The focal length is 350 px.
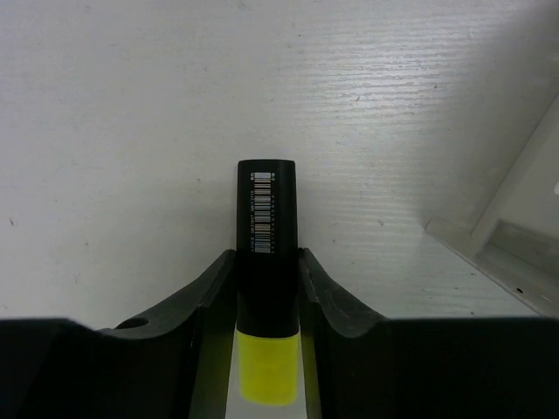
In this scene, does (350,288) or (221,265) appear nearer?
(221,265)

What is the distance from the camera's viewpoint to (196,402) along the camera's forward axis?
7.0cm

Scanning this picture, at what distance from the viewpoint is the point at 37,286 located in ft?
0.549

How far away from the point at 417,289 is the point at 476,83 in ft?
0.285

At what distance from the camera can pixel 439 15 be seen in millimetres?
132

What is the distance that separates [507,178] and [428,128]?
3.6cm

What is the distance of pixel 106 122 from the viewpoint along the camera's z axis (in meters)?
0.152

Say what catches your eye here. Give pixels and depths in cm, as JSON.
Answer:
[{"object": "yellow-capped marker", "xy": [266, 219], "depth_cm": 13.4}]

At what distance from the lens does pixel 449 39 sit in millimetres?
133

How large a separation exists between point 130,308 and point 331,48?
14.7 cm

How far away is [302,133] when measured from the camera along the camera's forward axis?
14.4cm

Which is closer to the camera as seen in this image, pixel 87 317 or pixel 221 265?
pixel 221 265

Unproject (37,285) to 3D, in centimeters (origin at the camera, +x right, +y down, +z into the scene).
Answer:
(-12.0, 3.6, 16.7)

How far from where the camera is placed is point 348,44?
0.137 meters

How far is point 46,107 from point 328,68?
0.126 meters

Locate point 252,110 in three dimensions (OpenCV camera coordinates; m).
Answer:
(-0.012, -0.043, 0.144)

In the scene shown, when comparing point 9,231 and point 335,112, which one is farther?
point 9,231

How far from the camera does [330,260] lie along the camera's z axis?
150mm
